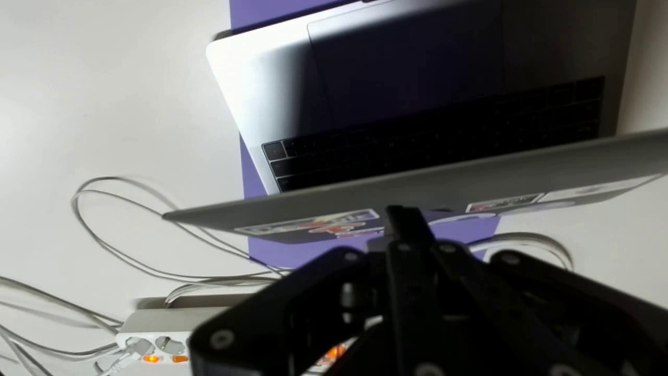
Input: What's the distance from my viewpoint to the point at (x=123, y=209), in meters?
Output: 0.414m
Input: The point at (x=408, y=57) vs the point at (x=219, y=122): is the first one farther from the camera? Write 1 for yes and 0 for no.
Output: 0
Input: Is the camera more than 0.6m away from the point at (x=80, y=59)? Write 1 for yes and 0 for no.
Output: 0
